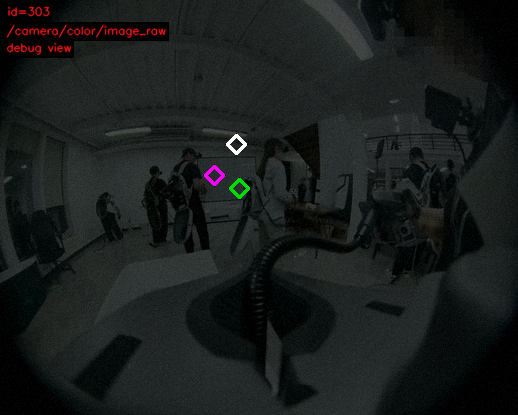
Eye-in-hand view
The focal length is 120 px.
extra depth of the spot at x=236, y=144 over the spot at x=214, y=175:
1.5 m
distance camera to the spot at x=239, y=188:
2.3 m
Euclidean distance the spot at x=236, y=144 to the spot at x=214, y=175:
2.1 m
